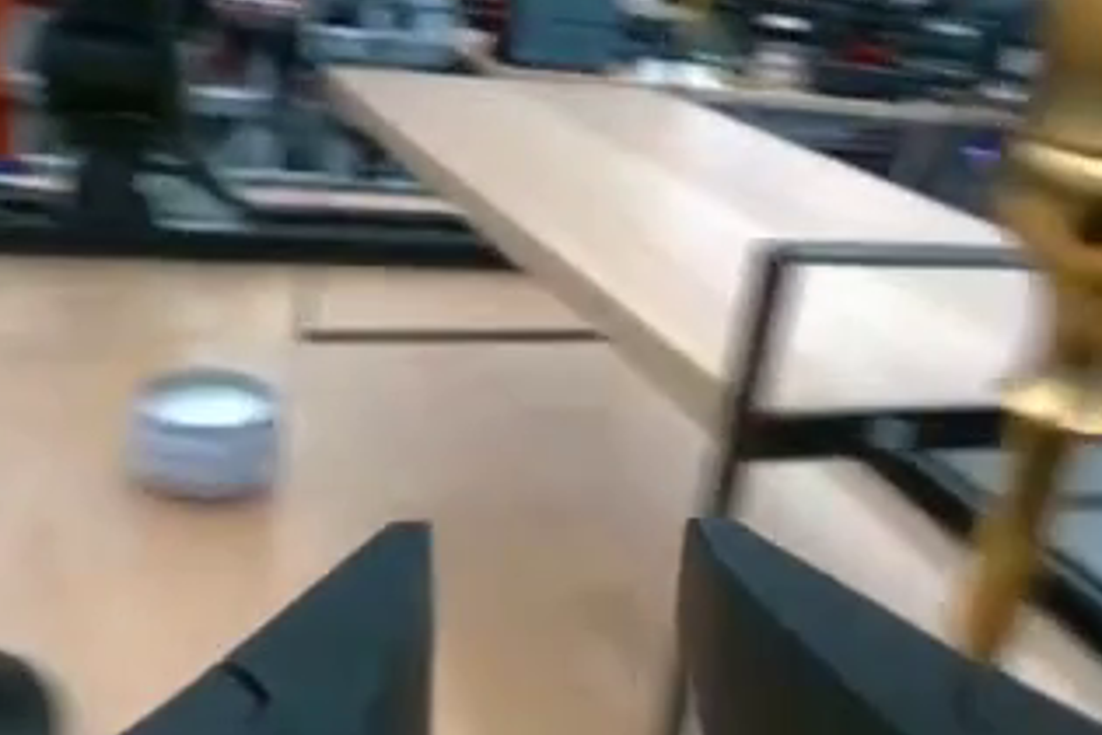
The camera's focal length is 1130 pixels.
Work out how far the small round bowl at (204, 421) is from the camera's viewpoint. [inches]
17.3 inches.

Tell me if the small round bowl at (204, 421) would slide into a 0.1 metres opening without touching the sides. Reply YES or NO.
YES

